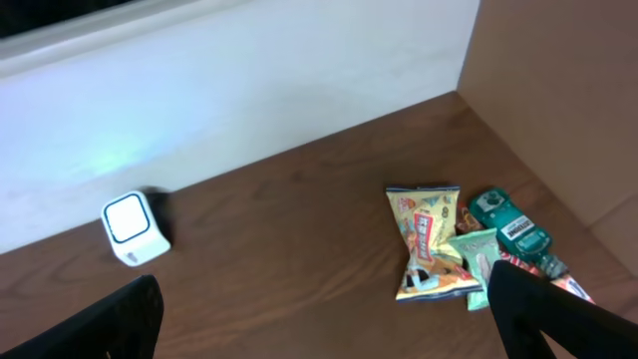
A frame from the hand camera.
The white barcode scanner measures 3.6 inches across.
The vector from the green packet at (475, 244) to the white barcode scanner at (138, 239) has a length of 24.0 inches.
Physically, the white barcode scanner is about 5.3 inches in length.
